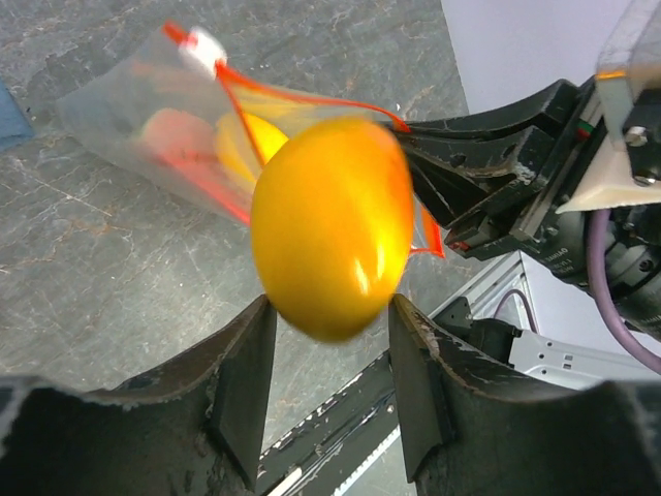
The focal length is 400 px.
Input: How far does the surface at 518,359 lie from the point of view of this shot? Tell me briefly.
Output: Roughly 50 cm.
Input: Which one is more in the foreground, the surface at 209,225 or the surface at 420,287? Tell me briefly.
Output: The surface at 209,225, it seems.
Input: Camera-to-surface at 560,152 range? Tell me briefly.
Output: Somewhere near 16 cm.
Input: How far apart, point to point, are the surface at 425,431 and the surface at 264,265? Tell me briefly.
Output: Around 6 cm, point to point.
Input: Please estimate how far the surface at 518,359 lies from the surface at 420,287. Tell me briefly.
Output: Around 18 cm, point to point.
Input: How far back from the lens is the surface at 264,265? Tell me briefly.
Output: Roughly 11 cm from the viewpoint.
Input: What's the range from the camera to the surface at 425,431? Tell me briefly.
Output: Depth: 9 cm.
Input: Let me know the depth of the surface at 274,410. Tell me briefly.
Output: About 47 cm.
